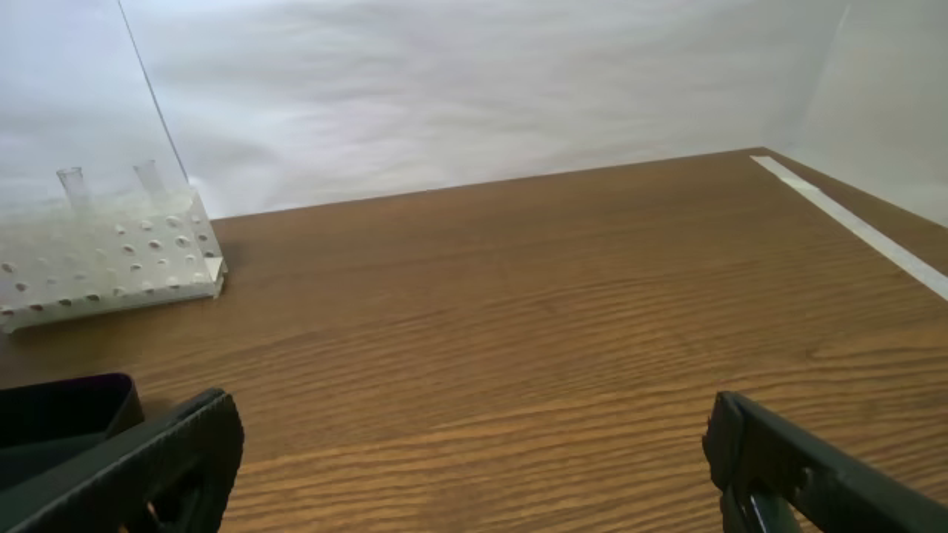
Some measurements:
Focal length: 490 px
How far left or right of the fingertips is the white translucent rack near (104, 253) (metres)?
Left: 0.334 m

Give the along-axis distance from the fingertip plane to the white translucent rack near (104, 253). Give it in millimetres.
About 261 mm

